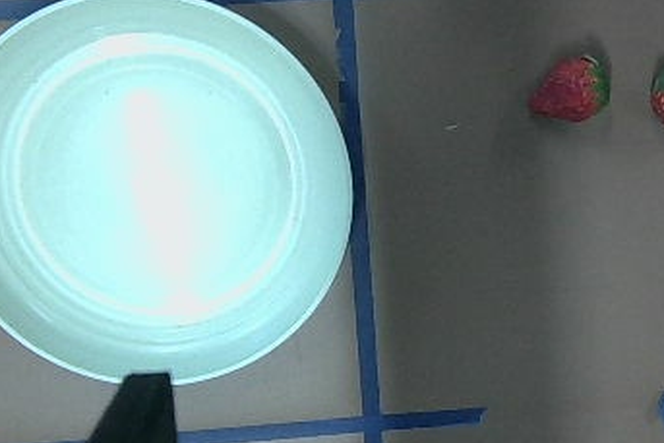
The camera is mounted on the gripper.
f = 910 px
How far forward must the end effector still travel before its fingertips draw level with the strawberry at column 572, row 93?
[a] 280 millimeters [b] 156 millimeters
[a]
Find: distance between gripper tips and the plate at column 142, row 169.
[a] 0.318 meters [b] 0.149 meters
[a]
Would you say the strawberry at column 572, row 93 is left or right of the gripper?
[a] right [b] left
[a]
